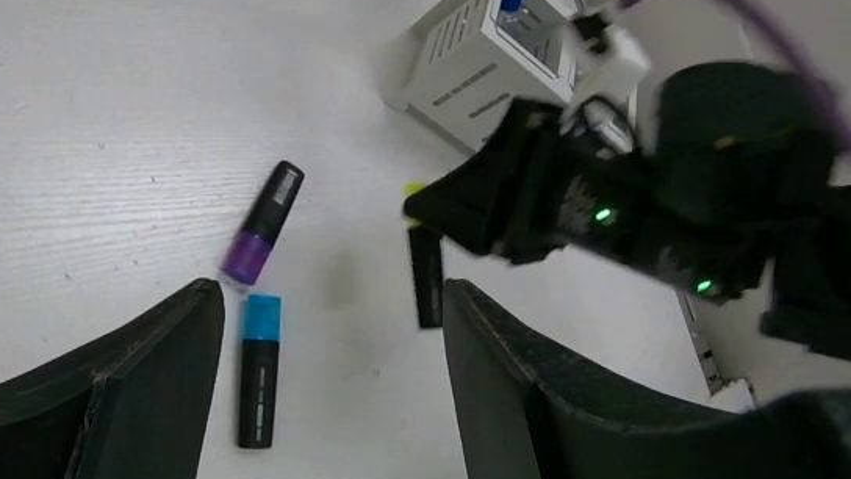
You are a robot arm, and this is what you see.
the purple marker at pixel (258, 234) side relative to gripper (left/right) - Left
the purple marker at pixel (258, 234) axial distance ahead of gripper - 19 cm
